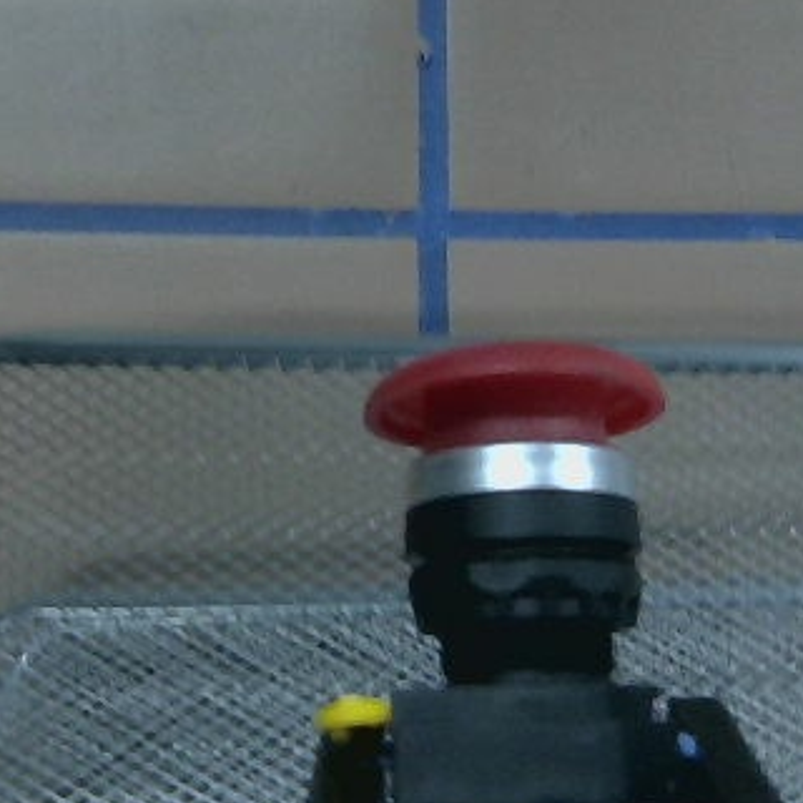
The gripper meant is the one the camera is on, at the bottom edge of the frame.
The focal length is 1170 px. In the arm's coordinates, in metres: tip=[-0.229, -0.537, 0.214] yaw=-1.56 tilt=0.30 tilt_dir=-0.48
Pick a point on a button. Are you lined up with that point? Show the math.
Button: pixel (518, 500)
Going straight down, the gripper lands at: (525, 771)
Gap right in the picture ≈ -0.003 m
Gap up in the picture ≈ 0.037 m
Picture right, in the arm's axes = (cos(yaw), sin(yaw)) = (cos(-1.56), sin(-1.56)) = (0.011, -1.000)
Picture up, in the arm's axes = (-sin(yaw), cos(yaw)) = (1.000, 0.011)
Move = gap right * picture right + gap up * picture up = -0.003 * (0.011, -1.000) + 0.037 * (1.000, 0.011) = (0.037, 0.003) m
Goal = tip + move = (-0.229, -0.537) + (0.037, 0.003) = (-0.192, -0.534) m
Distance to move = sqrt(0.037^2 + 0.003^2) = 0.037 m
Lined up (within 0.02 m)? 0.037 >= 0.02, so no
